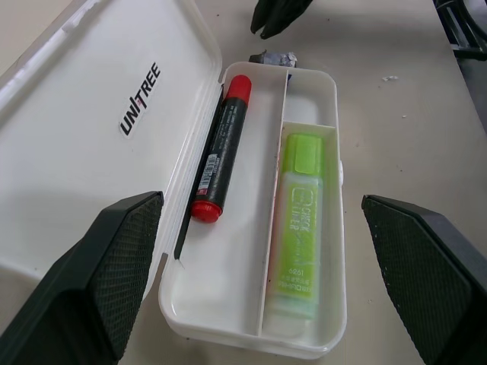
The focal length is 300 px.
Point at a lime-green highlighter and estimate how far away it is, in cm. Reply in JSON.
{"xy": [293, 283], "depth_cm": 14.3}
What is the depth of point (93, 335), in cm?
6.2
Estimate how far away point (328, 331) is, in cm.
13.8
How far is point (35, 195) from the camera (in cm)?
10.6
